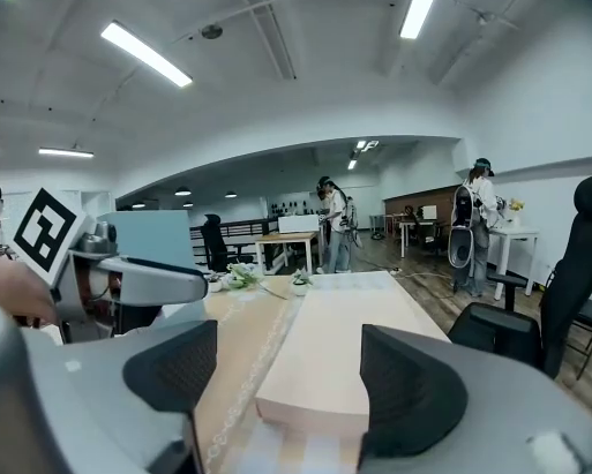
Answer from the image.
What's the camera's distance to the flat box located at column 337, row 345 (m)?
0.301 m
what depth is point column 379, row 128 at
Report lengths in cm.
226.5 cm
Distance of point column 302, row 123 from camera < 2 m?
no
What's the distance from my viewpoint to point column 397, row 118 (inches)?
85.5 in
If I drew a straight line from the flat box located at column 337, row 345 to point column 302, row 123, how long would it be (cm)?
294.0 cm
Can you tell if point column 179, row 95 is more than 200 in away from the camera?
no
